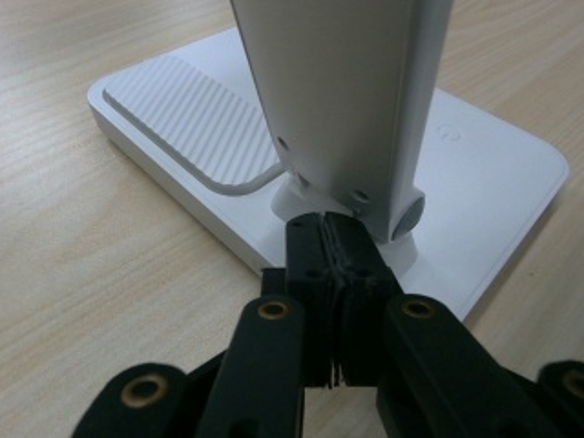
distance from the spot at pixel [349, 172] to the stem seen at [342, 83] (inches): 0.9
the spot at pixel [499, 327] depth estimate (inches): 4.9
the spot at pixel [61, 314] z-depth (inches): 4.9
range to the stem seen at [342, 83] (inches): 2.2
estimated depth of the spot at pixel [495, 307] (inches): 5.1
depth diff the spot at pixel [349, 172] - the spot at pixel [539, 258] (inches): -2.6
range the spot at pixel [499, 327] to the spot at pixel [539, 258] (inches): 1.4
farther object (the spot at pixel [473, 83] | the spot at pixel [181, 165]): spot at pixel [473, 83]
